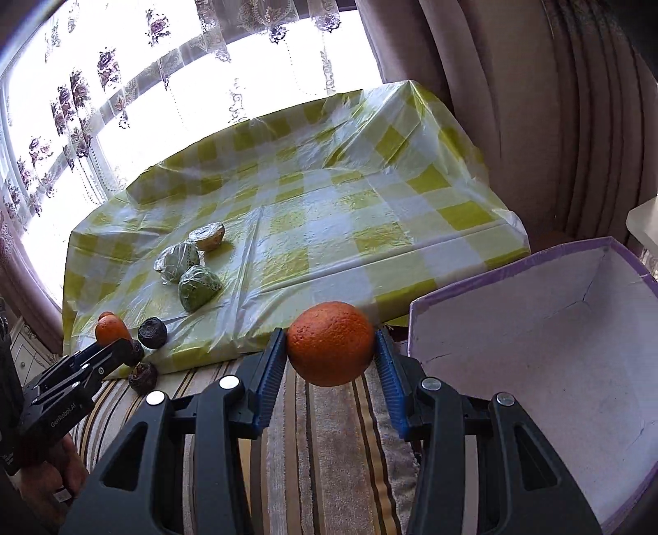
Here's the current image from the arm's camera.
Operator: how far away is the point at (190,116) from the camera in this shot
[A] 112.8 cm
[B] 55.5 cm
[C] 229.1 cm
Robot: [B]
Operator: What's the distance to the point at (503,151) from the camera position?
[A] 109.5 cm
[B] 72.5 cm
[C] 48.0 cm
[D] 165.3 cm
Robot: [C]
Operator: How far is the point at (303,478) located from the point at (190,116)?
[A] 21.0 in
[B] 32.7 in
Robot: [B]
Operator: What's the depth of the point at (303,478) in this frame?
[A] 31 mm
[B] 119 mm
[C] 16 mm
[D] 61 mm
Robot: [B]
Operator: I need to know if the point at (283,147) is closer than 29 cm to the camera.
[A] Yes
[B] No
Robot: [B]
